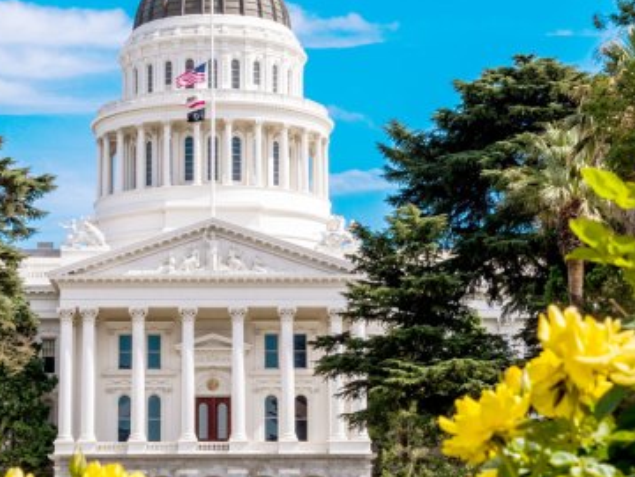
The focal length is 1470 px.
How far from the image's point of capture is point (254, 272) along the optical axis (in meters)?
75.1

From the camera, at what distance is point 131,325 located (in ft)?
255

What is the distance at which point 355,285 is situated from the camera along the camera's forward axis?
4266 cm

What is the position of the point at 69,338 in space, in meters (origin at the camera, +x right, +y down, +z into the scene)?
(-12.65, 5.10, 74.79)

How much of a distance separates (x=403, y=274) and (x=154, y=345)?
3888 cm

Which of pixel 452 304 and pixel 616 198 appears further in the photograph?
pixel 452 304

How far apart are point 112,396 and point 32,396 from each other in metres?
4.59

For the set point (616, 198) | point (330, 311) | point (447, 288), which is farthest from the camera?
point (330, 311)

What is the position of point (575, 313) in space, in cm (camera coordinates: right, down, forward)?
(66, 19, 385)

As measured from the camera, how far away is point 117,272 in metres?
74.6

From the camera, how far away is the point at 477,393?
3681 cm

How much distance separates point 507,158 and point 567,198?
45.5 ft

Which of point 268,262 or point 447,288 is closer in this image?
point 447,288

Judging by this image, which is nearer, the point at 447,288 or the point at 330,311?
the point at 447,288

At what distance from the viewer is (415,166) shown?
160 ft

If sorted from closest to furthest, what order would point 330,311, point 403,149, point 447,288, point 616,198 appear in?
point 616,198, point 447,288, point 403,149, point 330,311

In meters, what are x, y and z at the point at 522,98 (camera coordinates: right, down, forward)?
(6.81, -4.66, 49.22)

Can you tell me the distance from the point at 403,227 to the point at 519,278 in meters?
4.39

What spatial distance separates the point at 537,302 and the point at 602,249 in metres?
36.1

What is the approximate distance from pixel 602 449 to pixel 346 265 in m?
71.1

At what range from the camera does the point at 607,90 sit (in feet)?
98.1

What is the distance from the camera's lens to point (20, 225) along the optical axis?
5005 centimetres

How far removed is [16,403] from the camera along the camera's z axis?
73.5 metres
